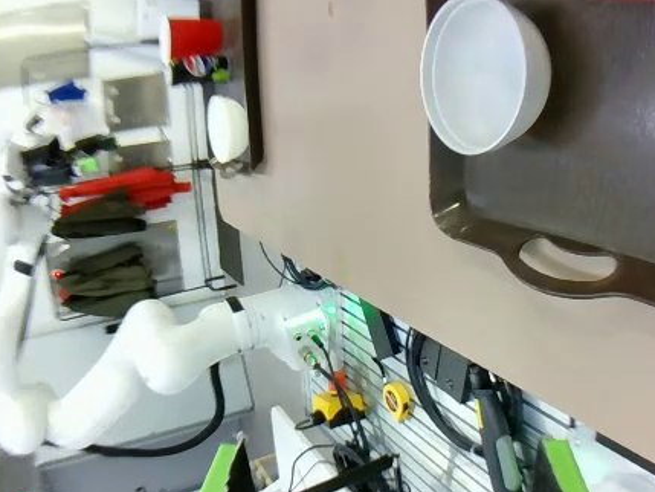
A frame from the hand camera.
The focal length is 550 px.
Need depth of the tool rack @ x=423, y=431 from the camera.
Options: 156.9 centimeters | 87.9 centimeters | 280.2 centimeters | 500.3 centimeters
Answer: 87.9 centimeters
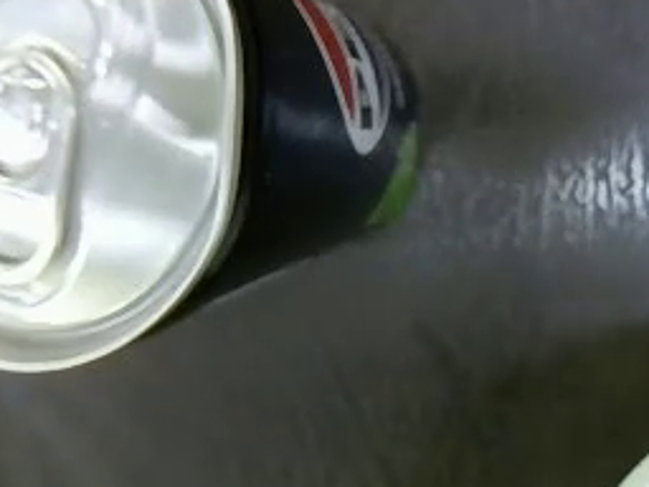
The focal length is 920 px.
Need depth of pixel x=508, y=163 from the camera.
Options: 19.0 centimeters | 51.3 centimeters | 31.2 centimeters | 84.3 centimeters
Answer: 19.0 centimeters
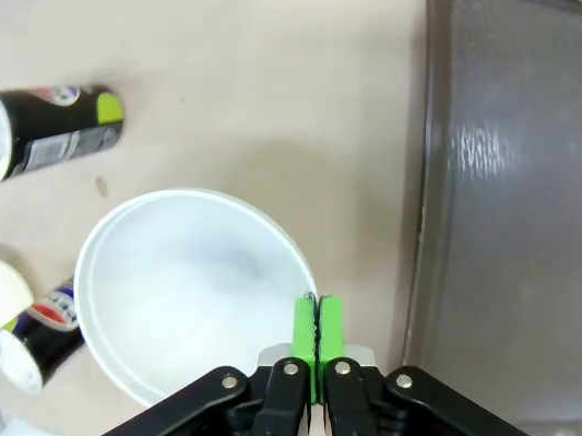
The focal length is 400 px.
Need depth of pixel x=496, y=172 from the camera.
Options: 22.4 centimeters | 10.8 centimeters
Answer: 22.4 centimeters
